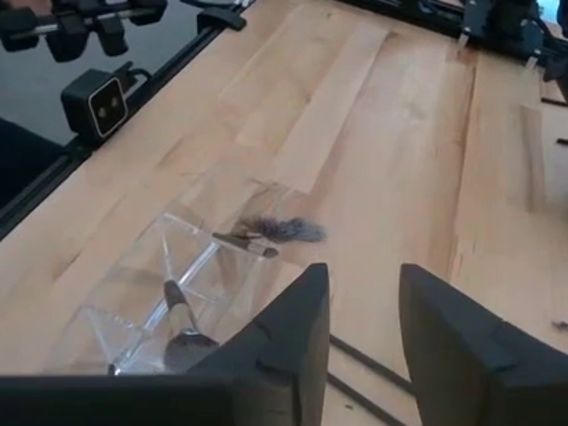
### What's the range from the camera to the spot at pixel 51,327? Measure in mm.
around 314 mm

### What's the range from the camera to the spot at pixel 283,134? Measure in mm.
around 467 mm

### What's the range from the camera to the spot at pixel 473,319? Measure in mm.
around 73 mm

### What's the range from the camera to the spot at pixel 339,72? Measure in mm.
around 555 mm

### What's the range from the camera to the spot at pixel 241,58? Measure in mm.
around 550 mm

### What's the range from the camera to the spot at pixel 335,109? Measure in mm.
around 505 mm

### Does the spot at pixel 72,317 fall at a range of less than 600 mm from the camera? Write 1 for yes and 0 for no.
1

### Kindly provide the distance between the spot at pixel 335,109 and the spot at pixel 283,134. Measure in mm.
around 79 mm

